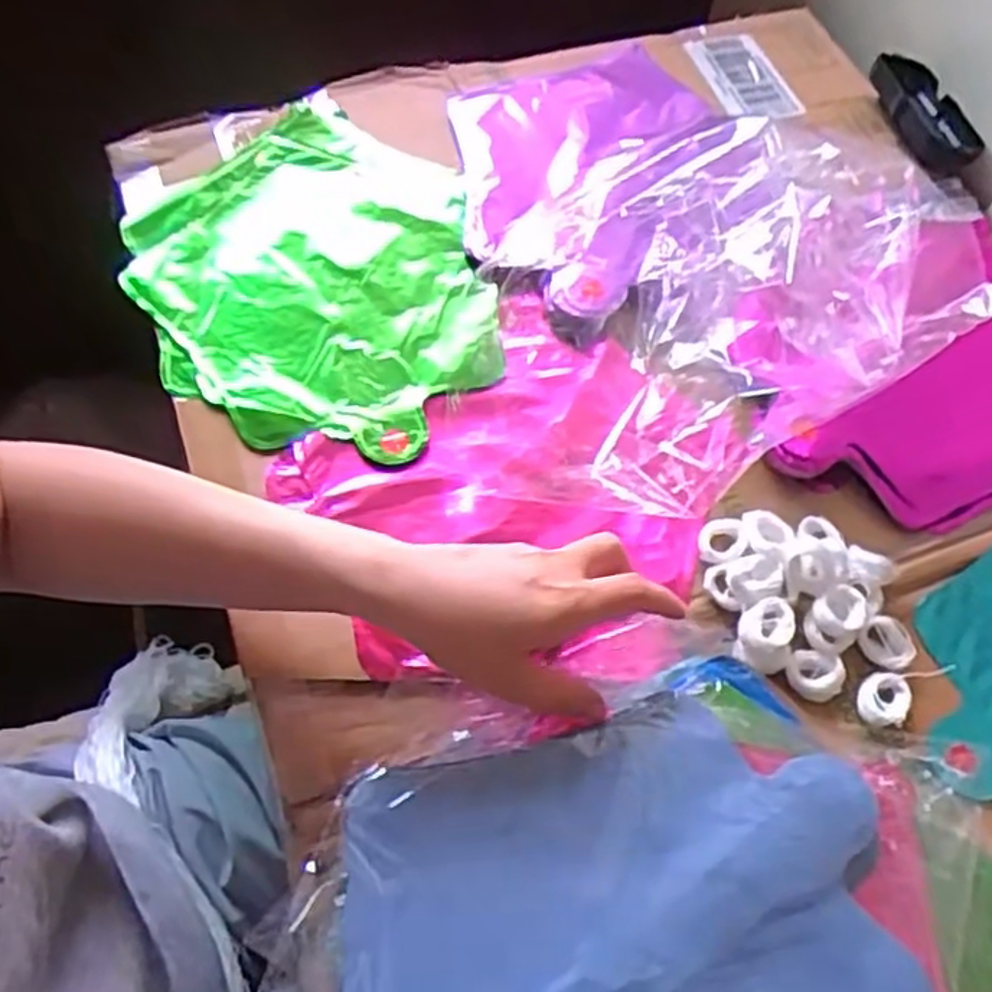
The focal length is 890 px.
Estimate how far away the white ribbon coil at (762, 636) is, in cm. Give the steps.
Opposite edges: (765, 597), (765, 675)
Actual size: about 4.0 cm
Size in the image = 675 - 597 = 78 px
Depth = focal length * actual size / size in the image = 890 * 4.0 / 78 = 45.6 cm
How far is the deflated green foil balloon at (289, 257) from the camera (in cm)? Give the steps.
Opposite edges: (121, 289), (497, 289)
Actual size: about 23.9 cm
Size in the image = 497 - 121 = 376 px
Depth = focal length * actual size / size in the image = 890 * 23.9 / 376 = 56.6 cm
